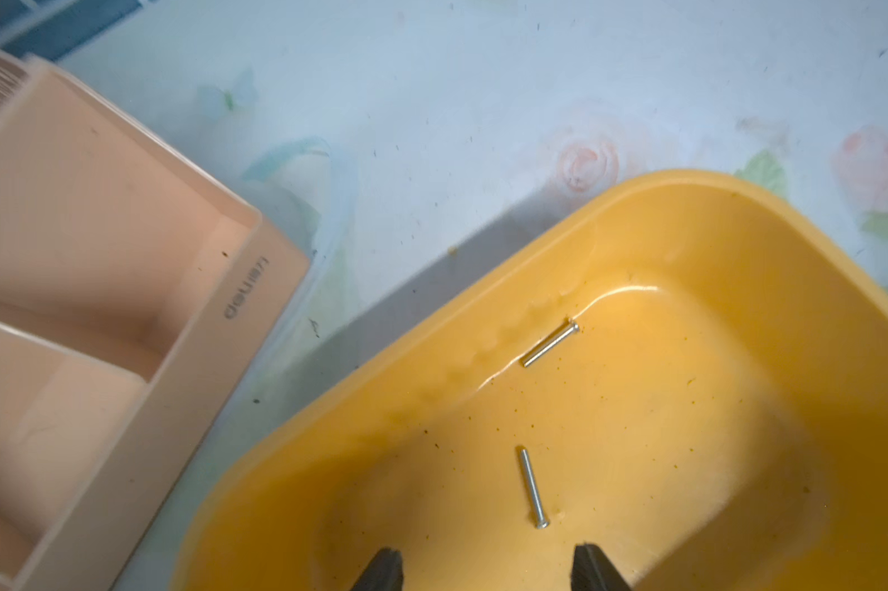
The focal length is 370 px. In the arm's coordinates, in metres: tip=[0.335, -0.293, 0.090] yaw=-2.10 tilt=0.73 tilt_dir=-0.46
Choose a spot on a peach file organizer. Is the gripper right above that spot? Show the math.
Peach file organizer: pixel (110, 242)
Spot straight below the gripper: (500, 502)
Offset right in the image ≈ -0.172 m
Offset up in the image ≈ 0.107 m
Image right, in the arm's axes = (cos(yaw), sin(yaw)) = (cos(-2.10), sin(-2.10)) = (-0.505, -0.863)
Image up, in the arm's axes = (-sin(yaw), cos(yaw)) = (0.863, -0.505)
Move = offset right × image right + offset up × image up = -0.172 × (-0.505, -0.863) + 0.107 × (0.863, -0.505) = (0.179, 0.094) m
Goal = tip + move = (0.335, -0.293) + (0.179, 0.094) = (0.514, -0.199) m
Length of the move = √(0.179² + 0.094²) = 0.202 m
Lined up (within 0.02 m)? 0.202 ≥ 0.02, so no
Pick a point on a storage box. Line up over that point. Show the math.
Storage box: pixel (689, 182)
Spot straight below the gripper: (500, 502)
Offset right in the image ≈ 0.071 m
Offset up in the image ≈ 0.108 m
Image right, in the arm's axes = (cos(yaw), sin(yaw)) = (cos(-2.10), sin(-2.10)) = (-0.505, -0.863)
Image up, in the arm's axes = (-sin(yaw), cos(yaw)) = (0.863, -0.505)
Move = offset right × image right + offset up × image up = 0.071 × (-0.505, -0.863) + 0.108 × (0.863, -0.505) = (0.057, -0.116) m
Goal = tip + move = (0.335, -0.293) + (0.057, -0.116) = (0.392, -0.409) m
Length of the move = √(0.057² + (-0.116)²) = 0.129 m
Already lined up (within 0.02 m)? 0.129 ≥ 0.02, so no
